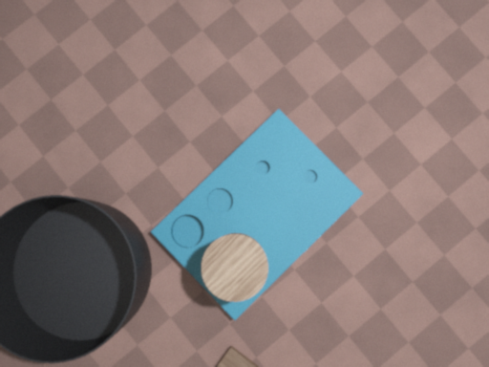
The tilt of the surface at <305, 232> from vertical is 90°.
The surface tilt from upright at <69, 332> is 90°.
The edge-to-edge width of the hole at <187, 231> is 1.0 in.
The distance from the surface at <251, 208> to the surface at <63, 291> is 6.2 in.
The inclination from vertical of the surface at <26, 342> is 1°.
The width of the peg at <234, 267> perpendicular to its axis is 1.8 in.
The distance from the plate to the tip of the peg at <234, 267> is 1.7 in.
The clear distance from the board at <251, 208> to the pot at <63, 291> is 0.3 in.
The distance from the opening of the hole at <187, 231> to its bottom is 0.3 in.
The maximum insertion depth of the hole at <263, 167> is 0.2 in.
